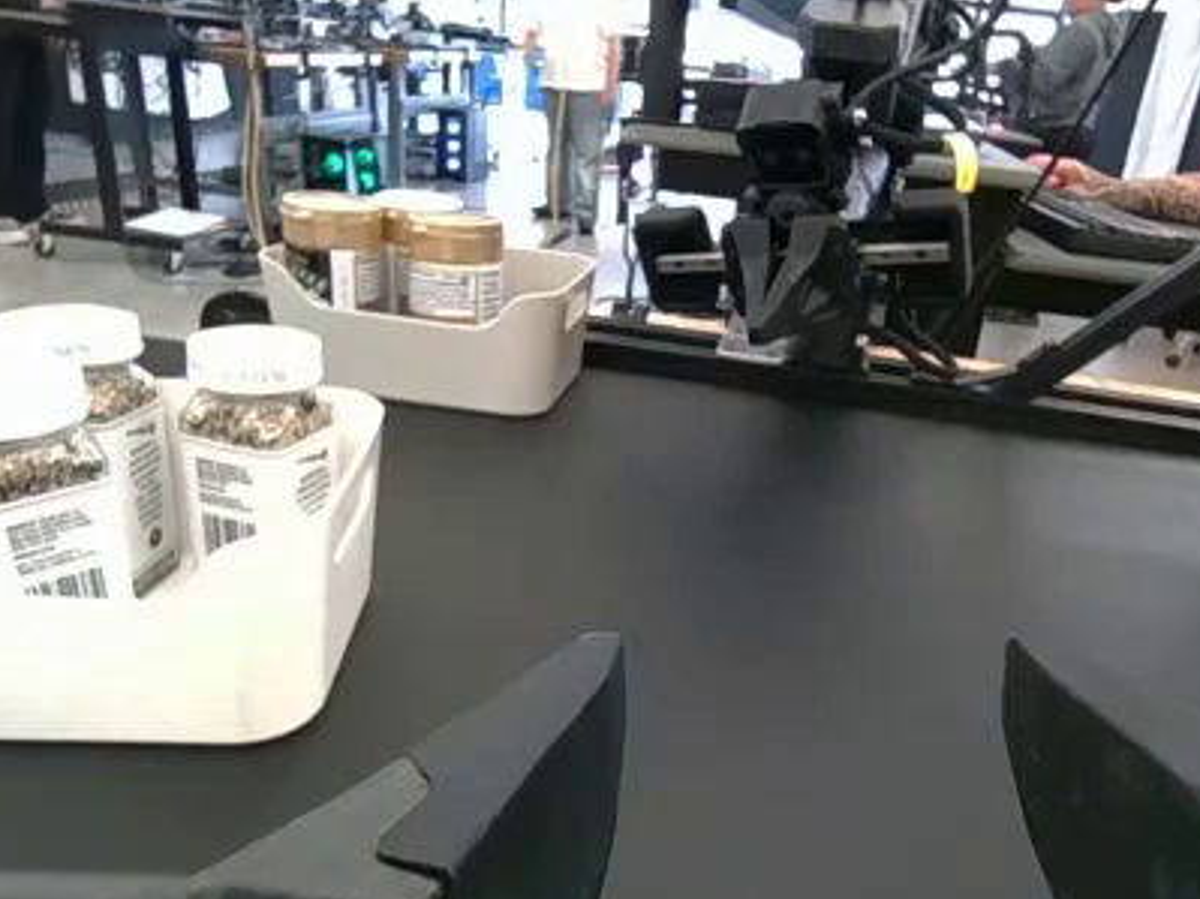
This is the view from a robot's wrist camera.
Would it be wrong to say the white lid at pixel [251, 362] is in the left half of the picture? No.
After spinning the image a half circle, would the white lid lie left or right of centre? Right.
Does the jar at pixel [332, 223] lie within pixel columns width / 2 to width? No.
